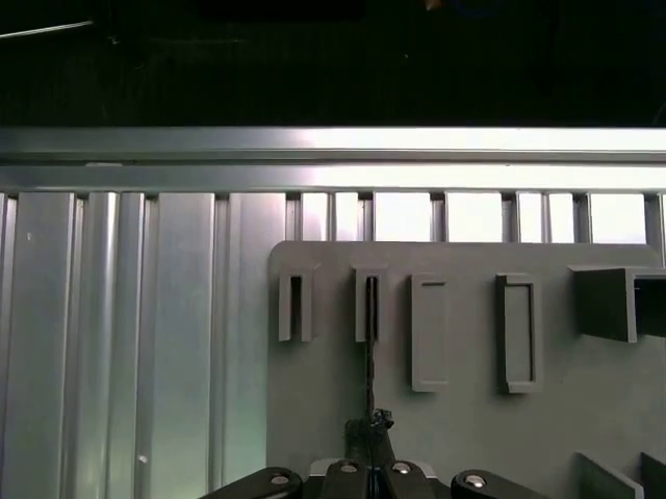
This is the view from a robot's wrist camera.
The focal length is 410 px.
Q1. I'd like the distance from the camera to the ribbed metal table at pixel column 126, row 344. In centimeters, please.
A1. about 22.1 cm

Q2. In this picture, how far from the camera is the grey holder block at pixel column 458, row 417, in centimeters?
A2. about 21.3 cm

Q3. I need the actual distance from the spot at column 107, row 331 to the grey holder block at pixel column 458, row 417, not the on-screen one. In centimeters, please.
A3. about 19.2 cm

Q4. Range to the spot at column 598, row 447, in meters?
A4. about 0.212 m

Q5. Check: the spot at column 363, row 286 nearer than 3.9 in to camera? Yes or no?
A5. no

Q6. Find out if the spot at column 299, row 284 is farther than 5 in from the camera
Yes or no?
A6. yes

